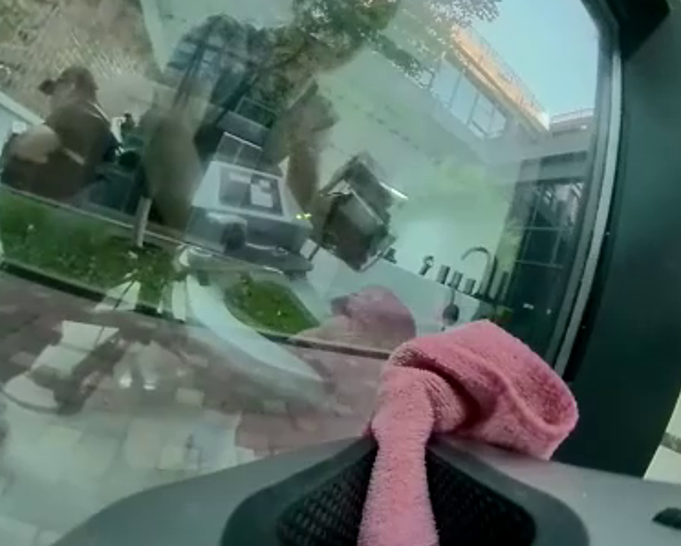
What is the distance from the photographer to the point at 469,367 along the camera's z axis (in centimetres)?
9.2

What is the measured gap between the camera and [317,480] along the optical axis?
0.067 metres

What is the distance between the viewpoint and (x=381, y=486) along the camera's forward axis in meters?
0.077

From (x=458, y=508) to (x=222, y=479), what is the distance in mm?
72

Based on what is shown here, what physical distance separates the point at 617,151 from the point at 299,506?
0.344m

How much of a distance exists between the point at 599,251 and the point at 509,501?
236 millimetres

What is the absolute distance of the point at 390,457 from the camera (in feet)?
0.267

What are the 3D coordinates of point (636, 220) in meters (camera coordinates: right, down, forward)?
(0.248, -0.054, 0.155)

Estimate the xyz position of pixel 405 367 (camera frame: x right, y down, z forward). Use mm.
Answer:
(24, 36, 100)

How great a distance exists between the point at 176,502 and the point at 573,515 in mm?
96

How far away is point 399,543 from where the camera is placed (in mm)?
65

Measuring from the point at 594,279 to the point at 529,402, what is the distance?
176 millimetres

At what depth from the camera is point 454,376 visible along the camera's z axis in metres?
0.093

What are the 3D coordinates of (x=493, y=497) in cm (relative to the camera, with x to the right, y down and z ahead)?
(3.8, 5.9, 5.1)

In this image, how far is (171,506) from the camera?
5.2 centimetres

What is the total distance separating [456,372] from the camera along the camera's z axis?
0.304 feet

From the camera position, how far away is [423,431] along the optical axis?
0.085 m
